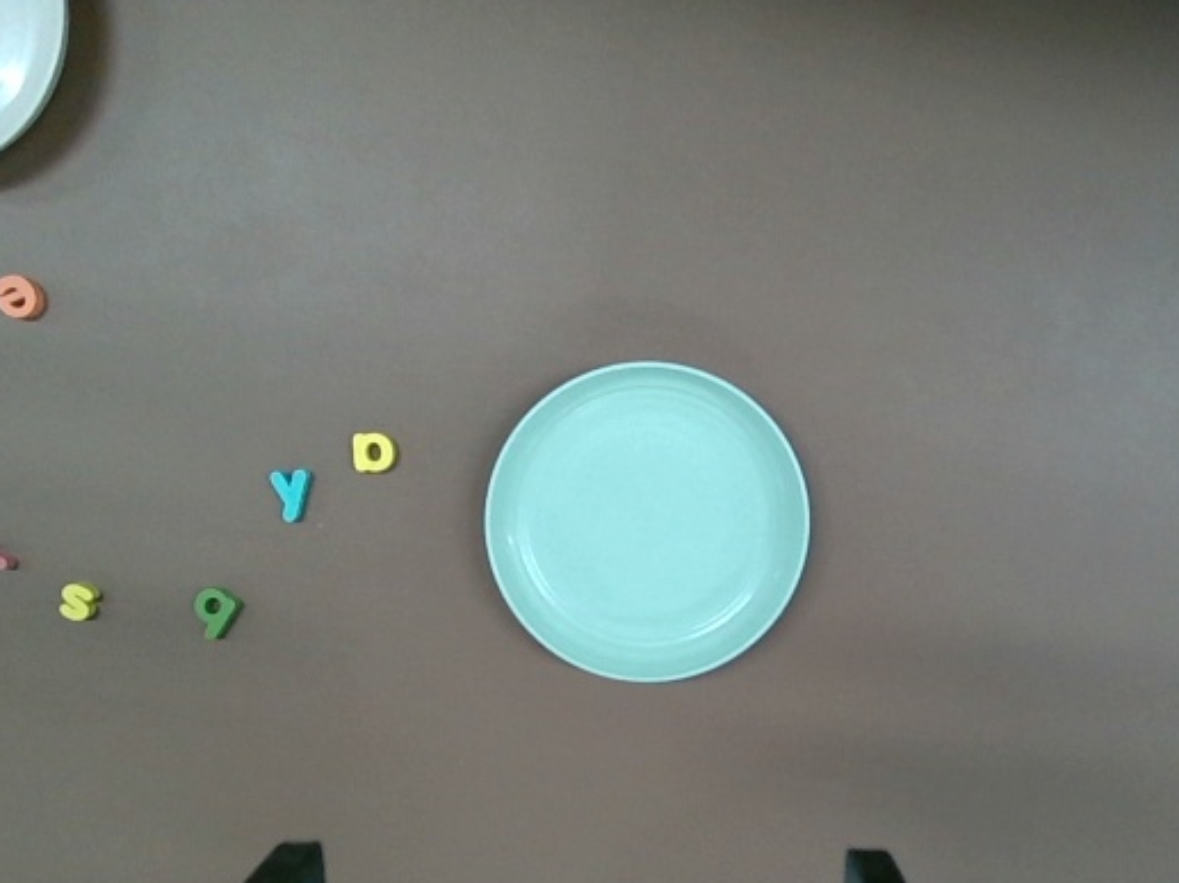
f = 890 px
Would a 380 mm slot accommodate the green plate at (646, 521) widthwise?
yep
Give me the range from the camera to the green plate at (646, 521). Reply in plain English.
In this image, the depth of the green plate at (646, 521) is roughly 56.0 cm.
